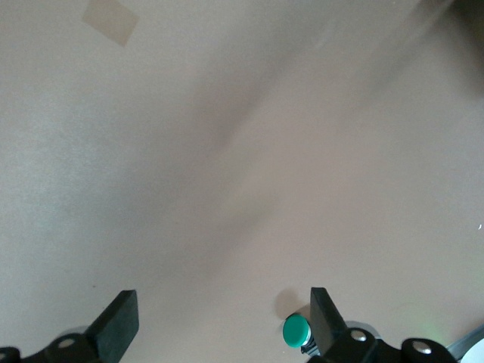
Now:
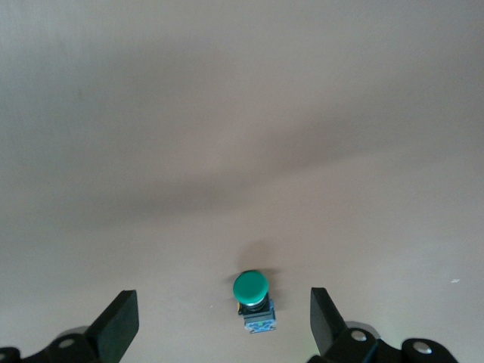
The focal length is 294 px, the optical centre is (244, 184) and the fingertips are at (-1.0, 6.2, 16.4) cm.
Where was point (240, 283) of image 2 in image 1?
[286, 328]
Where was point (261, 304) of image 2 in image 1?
[308, 344]
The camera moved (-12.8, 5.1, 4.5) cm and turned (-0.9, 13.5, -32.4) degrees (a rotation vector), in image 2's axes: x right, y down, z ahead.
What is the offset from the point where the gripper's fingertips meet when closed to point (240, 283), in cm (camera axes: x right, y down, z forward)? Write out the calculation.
In image 1: (286, 328)
Lens distortion: small
With the camera's turn undone = (286, 328) rotated by (0.9, -13.5, 32.4) degrees = (136, 307)
Shift in x = 136 - 240 = -104 px
Pixels from centre = 136 - 244 = -108 px
Depth = (focal length * move right - pixels from centre * move ahead) / shift = (294 * (-12.8) - (-108) * 4.5) / (-104) = (-3763.2 - (-486)) / (-104) = -3277.2 / (-104) = 31.5 cm
Right of the camera = (x - centre x) * depth / focal length = (240 - 244) * 31.5 / 294 = -0.4 cm
Down from the camera = (y - centre y) * depth / focal length = (283 - 184) * 31.5 / 294 = 10.6 cm
Offset = (right, down, depth) - fingertips = (-0.4, 10.6, 31.5) - (-1.0, 6.2, 16.4) = (0.6, 4.4, 15.1) cm
Would closing now pinch that exact spot? no
